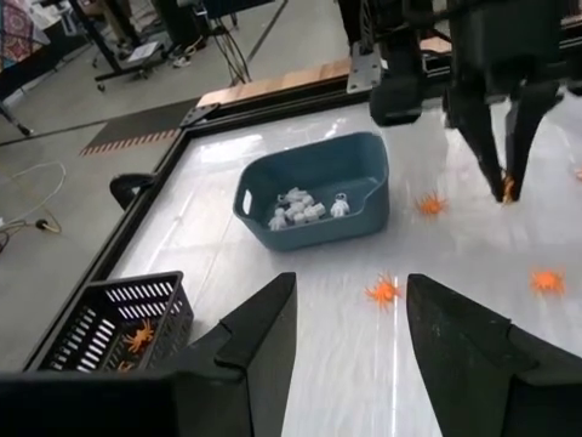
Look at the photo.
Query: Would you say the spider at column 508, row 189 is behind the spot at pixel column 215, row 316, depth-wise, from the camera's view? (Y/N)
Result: N
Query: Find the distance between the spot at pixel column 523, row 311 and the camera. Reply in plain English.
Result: The camera sees the spot at pixel column 523, row 311 at a depth of 0.276 m.
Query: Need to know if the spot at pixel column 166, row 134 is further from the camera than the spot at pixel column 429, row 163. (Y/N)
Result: Y
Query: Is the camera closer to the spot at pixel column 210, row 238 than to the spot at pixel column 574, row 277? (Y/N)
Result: N
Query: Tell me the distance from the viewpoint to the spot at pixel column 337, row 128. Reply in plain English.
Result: From the viewpoint of this photo, the spot at pixel column 337, row 128 is 0.546 m away.
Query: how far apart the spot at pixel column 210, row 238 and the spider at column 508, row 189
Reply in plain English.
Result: Taking depth into account, the spot at pixel column 210, row 238 and the spider at column 508, row 189 are 0.319 m apart.
